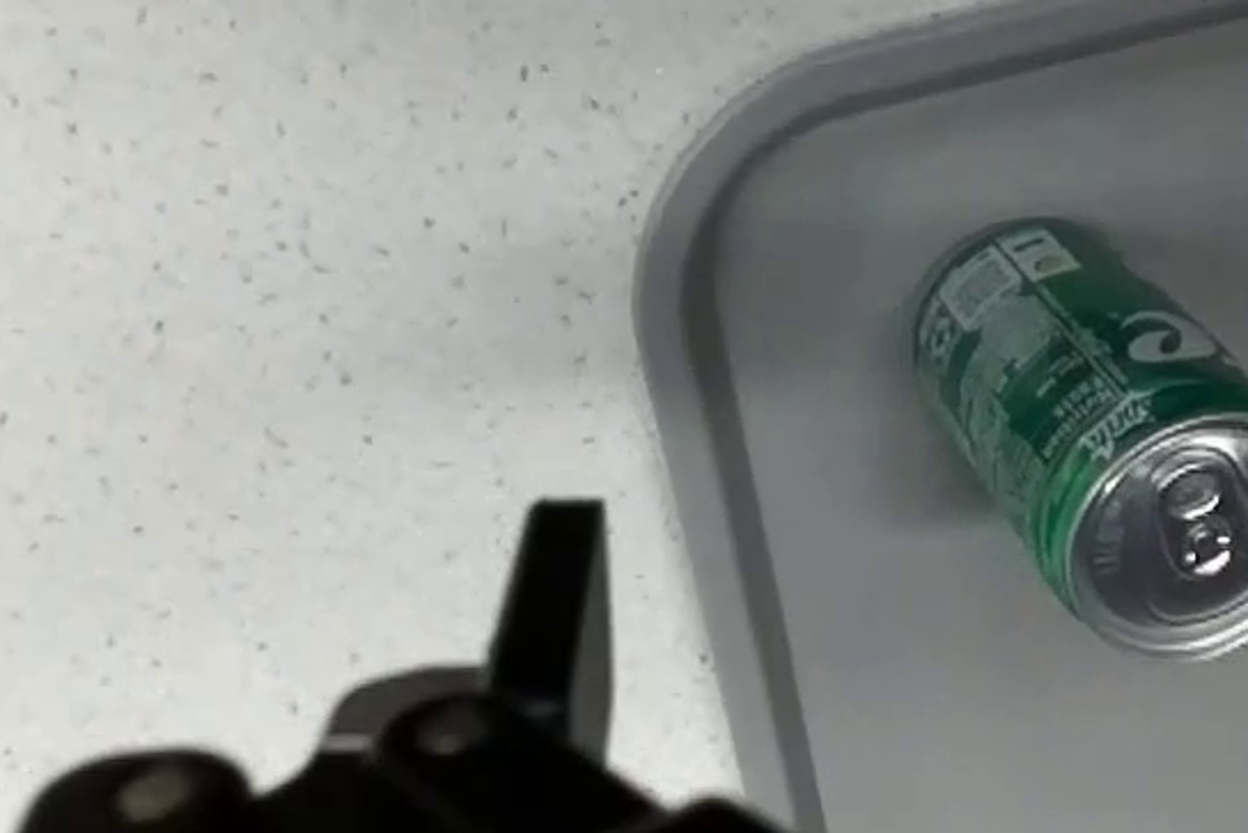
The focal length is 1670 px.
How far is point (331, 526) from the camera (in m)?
0.39
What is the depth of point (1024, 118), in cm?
38.3
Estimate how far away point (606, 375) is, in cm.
39.2
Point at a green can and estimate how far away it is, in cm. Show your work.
Pixel: (1152, 471)
Opposite edges: (1023, 538), (1209, 335)
Span in the image = √((1209 - 1023)² + (538 - 335)²) = 275 px
True span ≈ 5.4 cm
Distance from the camera = focal length × true span / span in the image = 1670 × 5.4 / 275 = 32.8 cm
